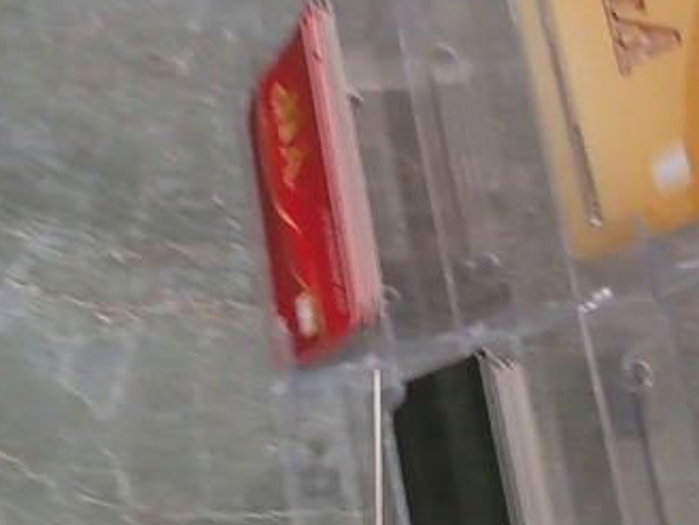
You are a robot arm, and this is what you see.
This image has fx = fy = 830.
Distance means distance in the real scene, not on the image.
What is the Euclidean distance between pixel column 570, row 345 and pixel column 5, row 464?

~7 in

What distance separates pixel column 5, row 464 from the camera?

~10 in

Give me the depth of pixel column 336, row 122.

~9 in

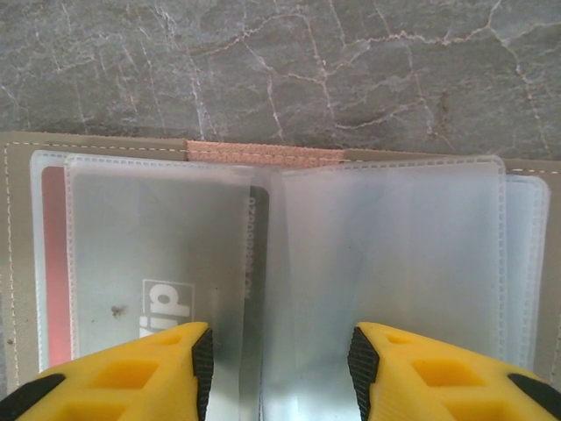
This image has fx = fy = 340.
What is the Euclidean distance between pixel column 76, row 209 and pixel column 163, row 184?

~1 in

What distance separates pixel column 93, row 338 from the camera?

~4 in

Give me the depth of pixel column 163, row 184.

~4 in

